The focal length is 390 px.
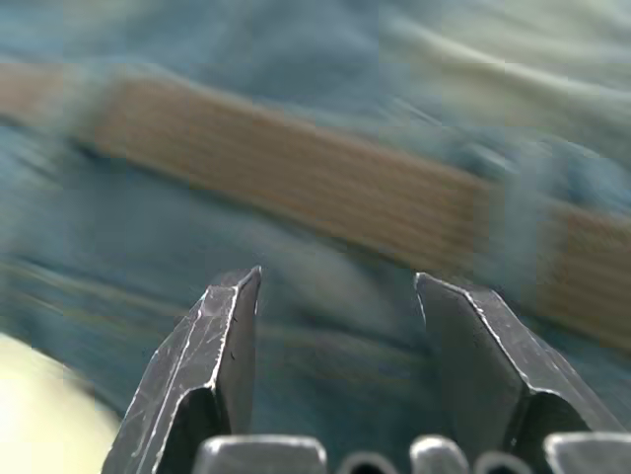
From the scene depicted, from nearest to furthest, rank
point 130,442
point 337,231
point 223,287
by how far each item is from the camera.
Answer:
1. point 130,442
2. point 223,287
3. point 337,231

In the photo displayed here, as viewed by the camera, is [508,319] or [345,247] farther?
[345,247]

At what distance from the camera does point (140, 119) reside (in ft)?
0.45

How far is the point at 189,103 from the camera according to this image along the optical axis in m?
0.14

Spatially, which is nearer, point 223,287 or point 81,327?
point 223,287

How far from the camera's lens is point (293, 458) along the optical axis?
0.168 feet

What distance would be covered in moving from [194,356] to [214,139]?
9.6cm

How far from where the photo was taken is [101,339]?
0.422 ft

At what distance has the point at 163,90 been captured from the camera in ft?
0.47

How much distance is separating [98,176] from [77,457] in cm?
9.0

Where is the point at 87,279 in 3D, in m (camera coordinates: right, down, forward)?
(-0.081, 0.016, 0.136)

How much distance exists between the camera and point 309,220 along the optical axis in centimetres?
12.0

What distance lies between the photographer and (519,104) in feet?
0.51

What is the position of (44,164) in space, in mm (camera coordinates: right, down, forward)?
(-98, -25, 138)

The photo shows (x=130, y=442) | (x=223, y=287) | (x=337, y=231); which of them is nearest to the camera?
(x=130, y=442)

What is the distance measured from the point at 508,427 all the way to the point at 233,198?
0.325 feet

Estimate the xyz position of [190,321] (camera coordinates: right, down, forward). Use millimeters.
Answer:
(-23, 16, 71)

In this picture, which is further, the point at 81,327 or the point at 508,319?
the point at 81,327

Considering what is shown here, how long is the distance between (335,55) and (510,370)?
0.16 meters

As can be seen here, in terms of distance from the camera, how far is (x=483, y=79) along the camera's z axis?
16.6 cm

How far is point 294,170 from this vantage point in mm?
125
